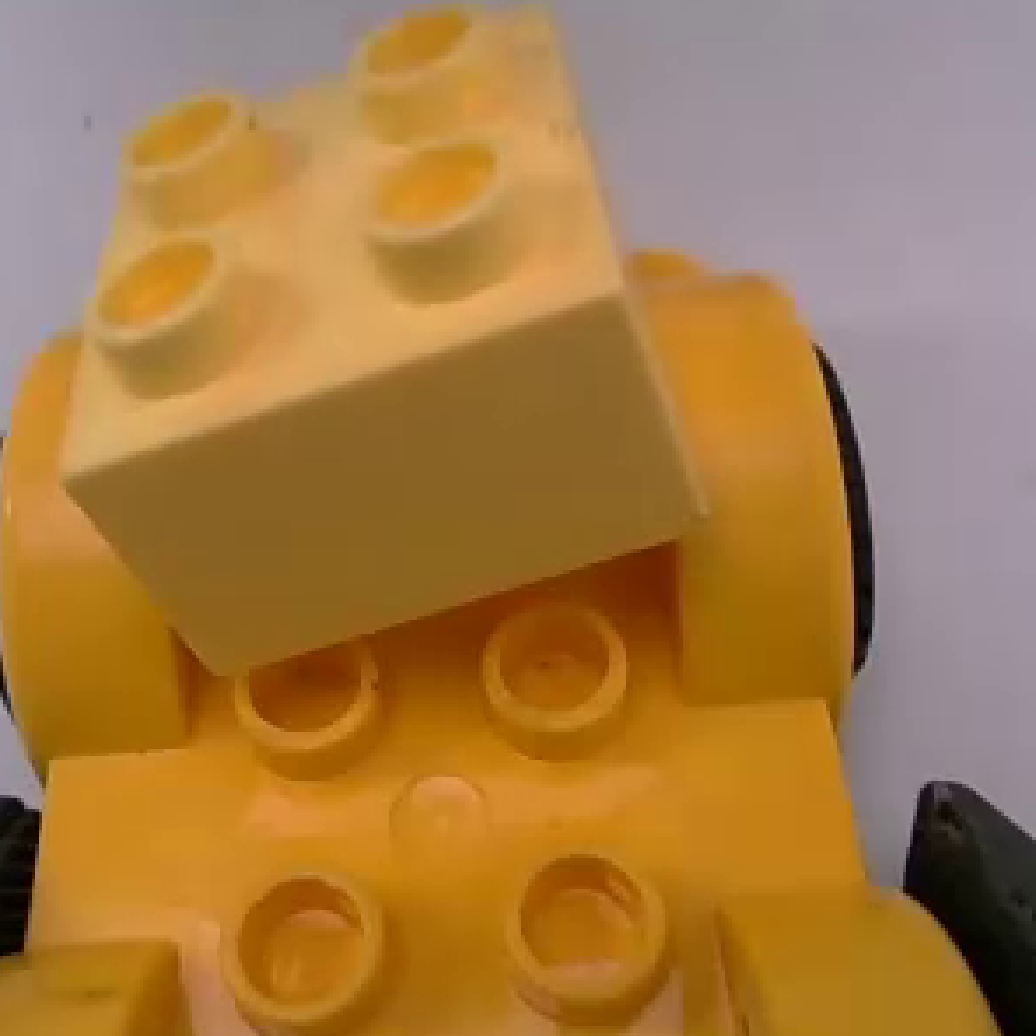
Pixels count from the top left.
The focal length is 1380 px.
The width of the pale yellow block is 3cm.
